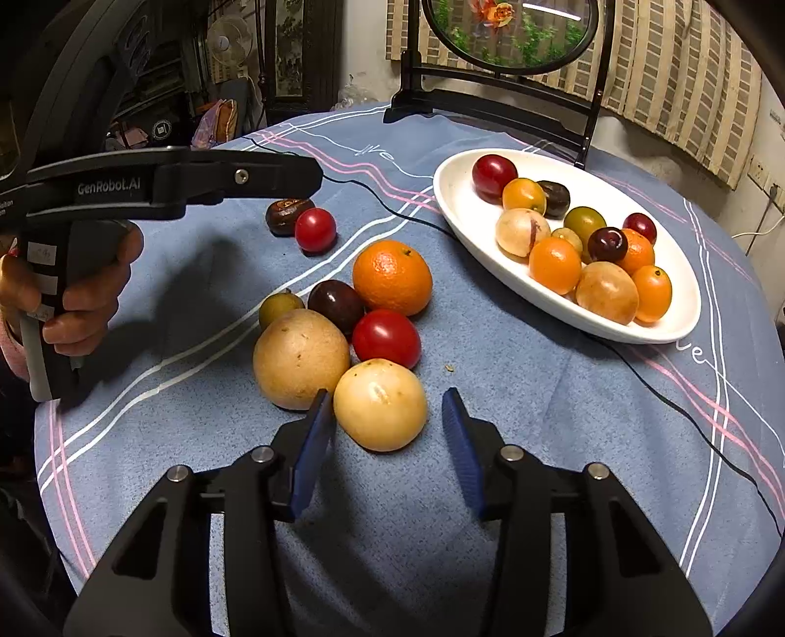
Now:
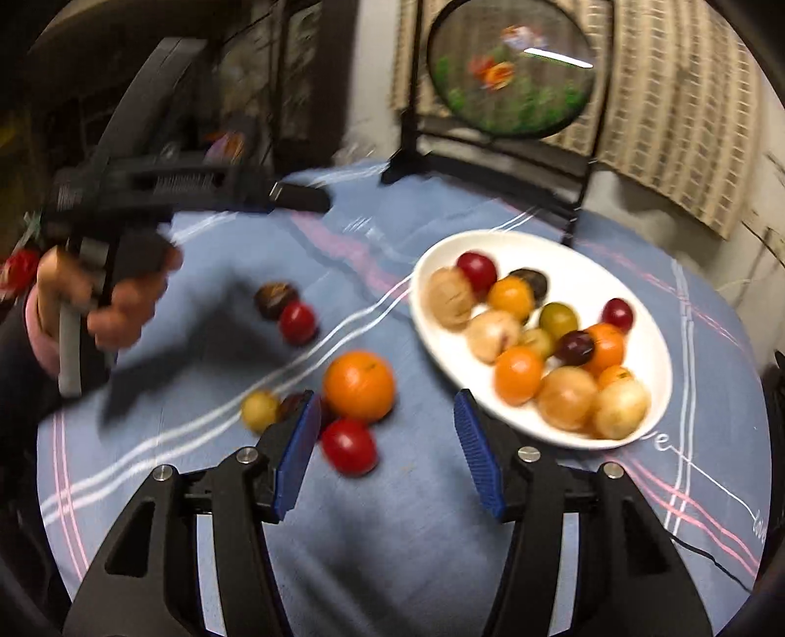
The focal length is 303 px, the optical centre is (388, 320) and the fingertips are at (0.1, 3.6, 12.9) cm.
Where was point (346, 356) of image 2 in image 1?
[376, 245]
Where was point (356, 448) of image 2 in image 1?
[398, 337]
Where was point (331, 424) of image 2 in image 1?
[366, 316]
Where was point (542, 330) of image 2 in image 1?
[570, 229]
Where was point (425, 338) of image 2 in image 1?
[456, 230]
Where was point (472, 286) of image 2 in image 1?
[494, 191]
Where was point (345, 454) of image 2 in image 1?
[386, 344]
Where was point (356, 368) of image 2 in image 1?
[390, 254]
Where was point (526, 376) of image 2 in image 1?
[567, 263]
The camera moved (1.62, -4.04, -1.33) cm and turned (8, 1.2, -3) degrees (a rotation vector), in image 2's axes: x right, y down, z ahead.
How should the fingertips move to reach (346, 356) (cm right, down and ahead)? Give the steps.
Same point in image 1: (376, 245)
Lens distortion: small
Without the rotation = (376, 245) rotated by (-8, -1.2, 3) degrees = (373, 288)
Parallax in y = 288 - 356 = -68 px
Pixels from centre = 288 - 320 = -32 px
Depth = (focal length × move down - pixels from centre × move ahead) / parallax = (303 × (-4.04) - (-32) × (-1.33)) / (-68) = (-1224.12 - 42.56) / (-68) = -1266.68 / (-68) = 18.6 cm
Right of the camera = (x - centre x) × depth / focal length = (346 - 388) × 18.6 / 303 = -2.6 cm
Down from the camera = (y - centre y) × depth / focal length = (356 - 320) × 18.6 / 303 = 2.2 cm
Offset = (right, down, depth) - fingertips = (-2.6, 2.2, 18.6) - (0.1, 3.6, 12.9) = (-2.7, -1.4, 5.7) cm
Between the fingers? no
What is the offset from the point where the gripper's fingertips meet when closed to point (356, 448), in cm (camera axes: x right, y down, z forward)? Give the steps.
Same point in image 1: (398, 337)
Lens distortion: too large to triangulate
Depth ≈ 14.3 cm
Right of the camera ≈ -1.6 cm
Down from the camera ≈ 6.5 cm
Offset = (right, down, depth) - fingertips = (-1.6, 6.5, 14.3) - (0.1, 3.6, 12.9) = (-1.7, 2.9, 1.4) cm
Between the fingers? no
